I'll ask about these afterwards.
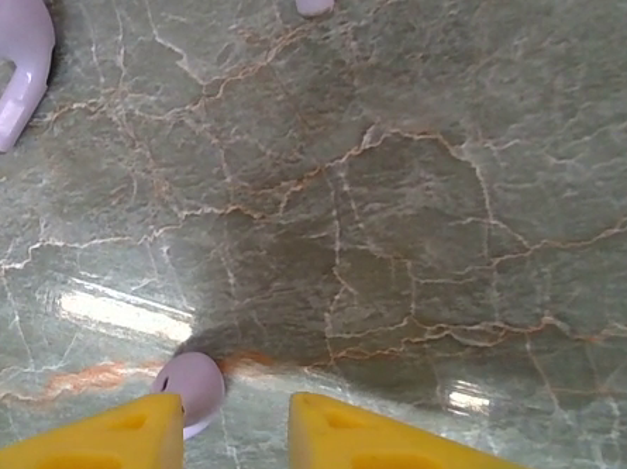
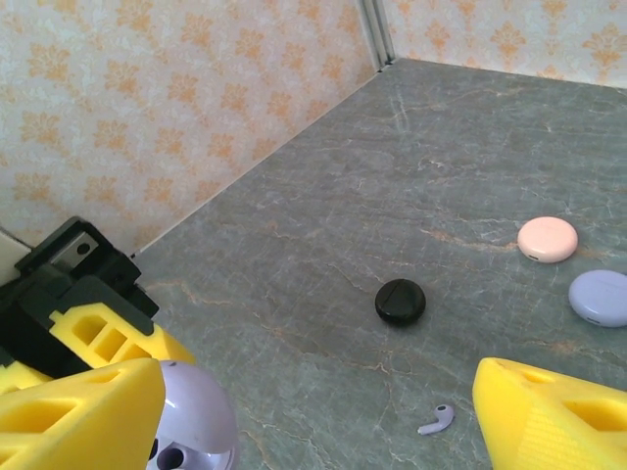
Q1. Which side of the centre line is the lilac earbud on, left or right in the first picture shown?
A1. Left.

